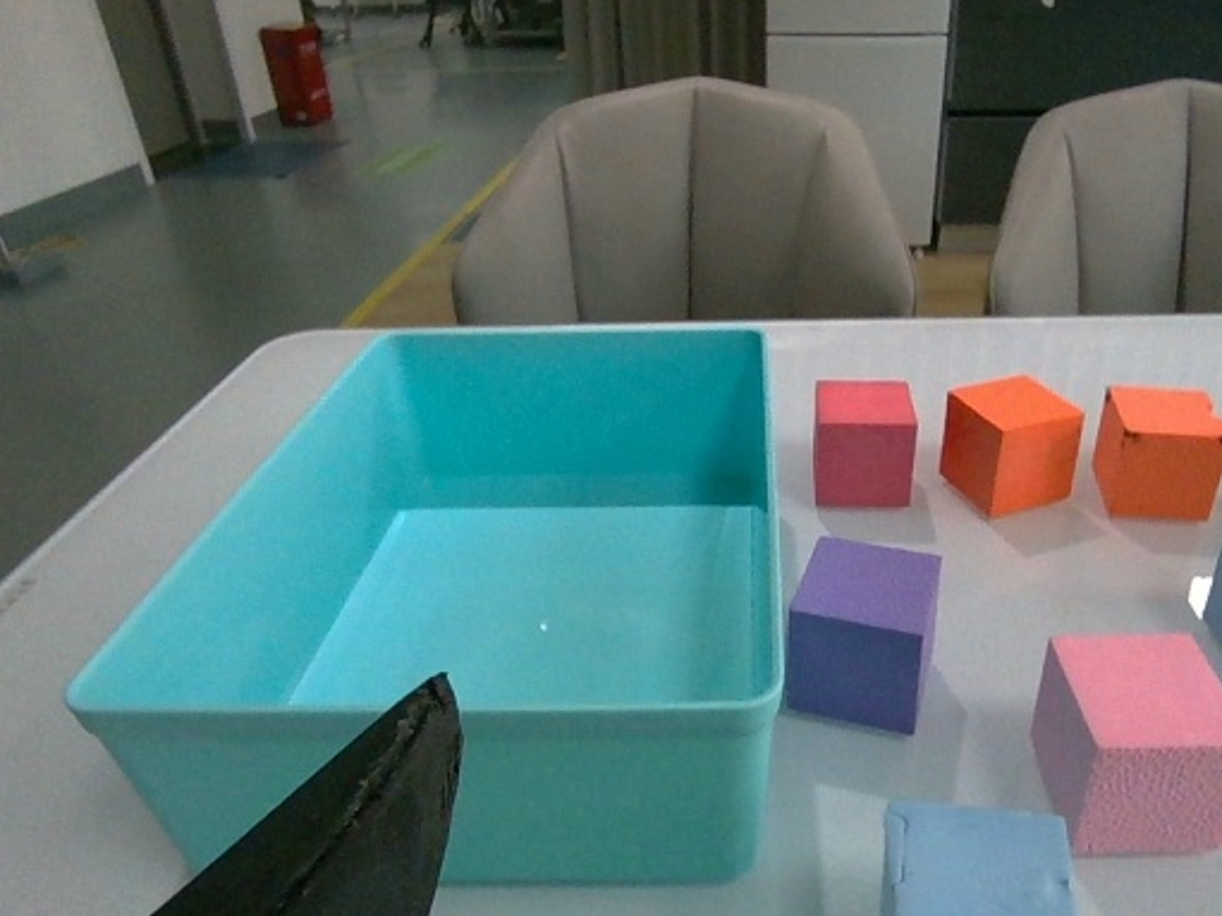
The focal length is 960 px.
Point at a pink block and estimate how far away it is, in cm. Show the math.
Location: (1132, 737)
Edge pixels: (1133, 637), (1139, 852)
Size in pixels = √((1139 - 1133)² + (852 - 637)²) = 215 px
Actual size ≈ 8.3 cm
Distance from the camera = focal length × actual size / size in pixels = 960 × 8.3 / 215 = 37.1 cm
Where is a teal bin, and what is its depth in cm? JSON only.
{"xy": [527, 513], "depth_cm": 59.4}
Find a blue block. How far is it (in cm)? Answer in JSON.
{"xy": [979, 907], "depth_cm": 28.7}
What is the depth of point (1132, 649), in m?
0.38
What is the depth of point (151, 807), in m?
0.34
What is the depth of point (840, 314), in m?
0.99
